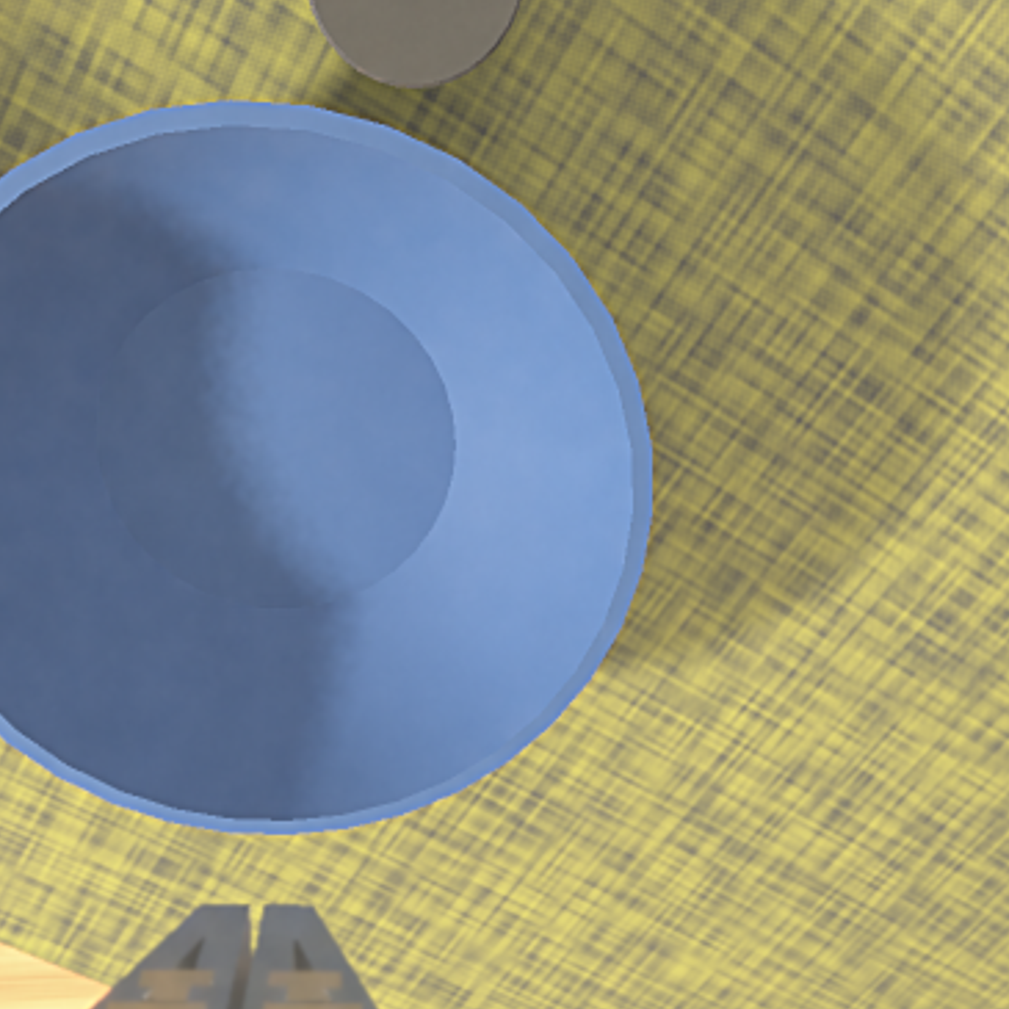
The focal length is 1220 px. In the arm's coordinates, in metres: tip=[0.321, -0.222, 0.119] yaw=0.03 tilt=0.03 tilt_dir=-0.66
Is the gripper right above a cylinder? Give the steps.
Cylinder: at (416, 4)
Where the gripper would land: (318, 435)
Gap right in the picture ≈ 0.015 m
Gap up in the picture ≈ 0.068 m
Picture right, in the arm's axes = (cos(yaw), sin(yaw)) = (cos(0.03), sin(0.03)) = (1.000, 0.030)
Picture up, in the arm's axes = (-sin(yaw), cos(yaw)) = (-0.030, 1.000)
Move = gap right · picture right + gap up · picture up = 0.015 · (1.000, 0.030) + 0.068 · (-0.030, 1.000) = (0.013, 0.068) m
Goal = tip + move = (0.321, -0.222) + (0.013, 0.068) = (0.334, -0.154) m
Distance to move = √(0.013² + 0.068²) = 0.069 m
Lined up (within 0.02 m)? 0.069 ≥ 0.02, so no
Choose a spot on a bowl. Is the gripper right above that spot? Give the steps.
Bowl: at (258, 468)
Where the gripper would land: (318, 435)
Gap right in the picture ≈ -0.010 m
Gap up in the picture ≈ -0.006 m
Picture right, in the arm's axes = (cos(yaw), sin(yaw)) = (cos(0.03), sin(0.03)) = (1.000, 0.030)
Picture up, in the arm's axes = (-sin(yaw), cos(yaw)) = (-0.030, 1.000)
Move = gap right · picture right + gap up · picture up = -0.010 · (1.000, 0.030) + (-0.006) · (-0.030, 1.000) = (-0.010, -0.006) m
Goal = tip + move = (0.321, -0.222) + (-0.010, -0.006) = (0.311, -0.228) m
Distance to move = √((-0.010)² + (-0.006)²) = 0.012 m
Lined up (within 0.02 m)? 0.012 < 0.02, so yes
